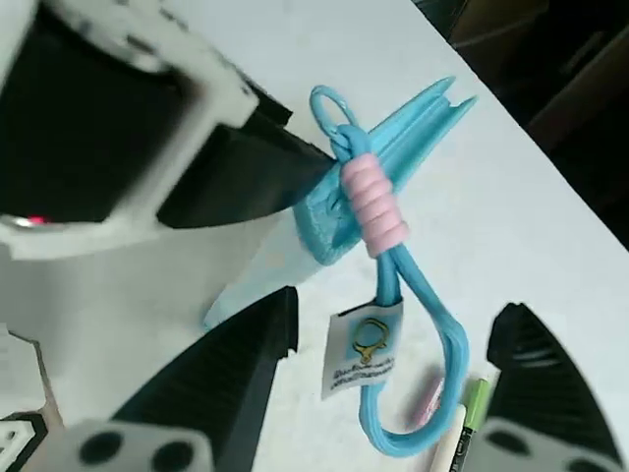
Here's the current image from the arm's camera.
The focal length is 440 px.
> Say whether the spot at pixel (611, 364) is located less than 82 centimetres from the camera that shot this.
yes
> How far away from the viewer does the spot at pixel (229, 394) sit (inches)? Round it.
Estimated at 4 inches.
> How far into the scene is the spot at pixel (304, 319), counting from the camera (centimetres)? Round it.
Depth: 34 centimetres.
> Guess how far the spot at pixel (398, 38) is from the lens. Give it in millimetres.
I'd say 509 millimetres.
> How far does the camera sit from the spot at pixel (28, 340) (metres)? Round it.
The depth is 0.29 metres.
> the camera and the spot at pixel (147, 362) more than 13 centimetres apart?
yes
